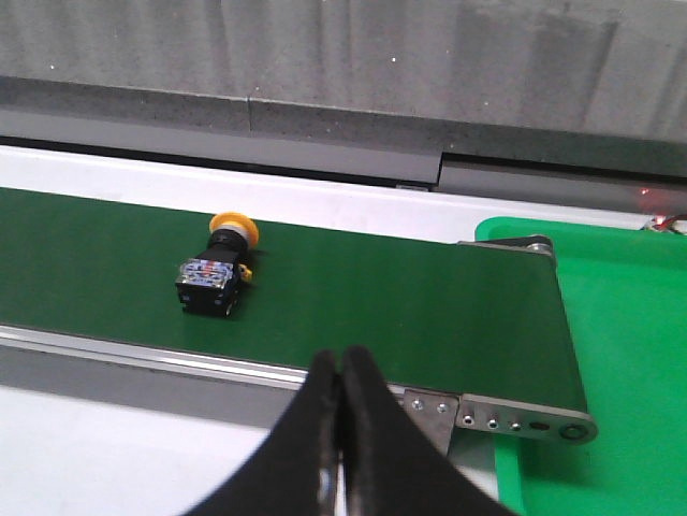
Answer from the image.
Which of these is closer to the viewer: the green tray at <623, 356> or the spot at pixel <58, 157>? green tray at <623, 356>
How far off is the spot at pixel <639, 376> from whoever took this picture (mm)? 419
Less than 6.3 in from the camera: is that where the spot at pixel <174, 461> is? No
